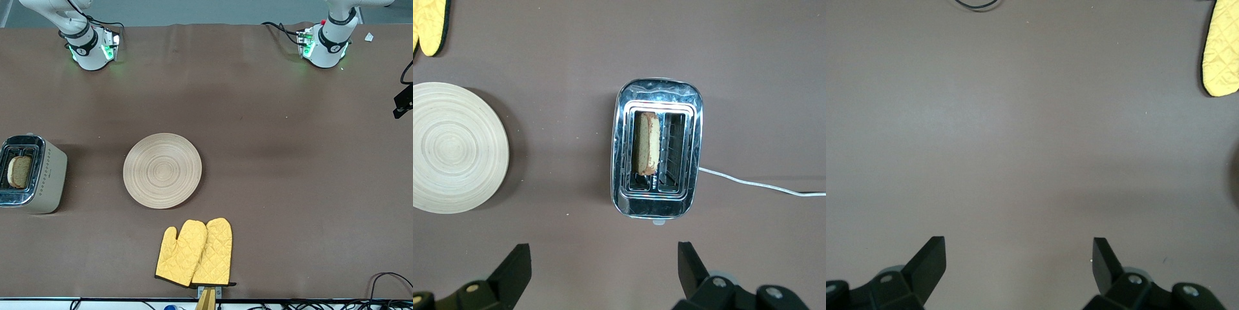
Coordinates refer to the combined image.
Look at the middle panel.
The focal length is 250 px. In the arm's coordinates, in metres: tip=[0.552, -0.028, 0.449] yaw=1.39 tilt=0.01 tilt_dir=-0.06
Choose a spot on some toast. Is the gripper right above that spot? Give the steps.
Toast: at (646, 143)
Where the gripper would land: (613, 170)
Error right in the image: about 0.055 m
Error up in the image: about 0.048 m
Image right, in the arm's axes = (cos(yaw), sin(yaw)) = (cos(1.39), sin(1.39)) = (0.180, 0.984)
Image up, in the arm's axes = (-sin(yaw), cos(yaw)) = (-0.984, 0.180)
Move = error right * image right + error up * image up = 0.055 * (0.180, 0.984) + 0.048 * (-0.984, 0.180) = (-0.037, 0.063) m
Target = tip + move = (0.552, -0.028) + (-0.037, 0.063) = (0.515, 0.035) m
Distance to move = sqrt((-0.037)^2 + 0.063^2) = 0.073 m
Lined up (within 0.02 m)? 0.073 >= 0.02, so no
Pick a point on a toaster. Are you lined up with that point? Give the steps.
Toaster: at (696, 155)
Where the gripper would land: (613, 170)
Error right in the image: about 0.147 m
Error up in the image: about 0.024 m
Image right, in the arm's axes = (cos(yaw), sin(yaw)) = (cos(1.39), sin(1.39)) = (0.180, 0.984)
Image up, in the arm's axes = (-sin(yaw), cos(yaw)) = (-0.984, 0.180)
Move = error right * image right + error up * image up = 0.147 * (0.180, 0.984) + 0.024 * (-0.984, 0.180) = (0.003, 0.149) m
Target = tip + move = (0.552, -0.028) + (0.003, 0.149) = (0.555, 0.121) m
Distance to move = sqrt(0.003^2 + 0.149^2) = 0.149 m
Lined up (within 0.02 m)? 0.149 >= 0.02, so no
